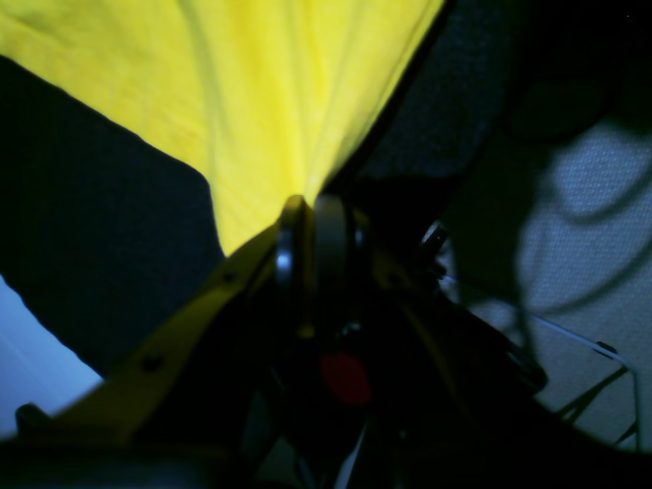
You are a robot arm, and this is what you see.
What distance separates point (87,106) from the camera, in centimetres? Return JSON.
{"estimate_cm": 21}
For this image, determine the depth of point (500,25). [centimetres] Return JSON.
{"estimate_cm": 12}
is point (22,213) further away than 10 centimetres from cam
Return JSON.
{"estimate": true}
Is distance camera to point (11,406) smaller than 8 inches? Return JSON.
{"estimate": false}
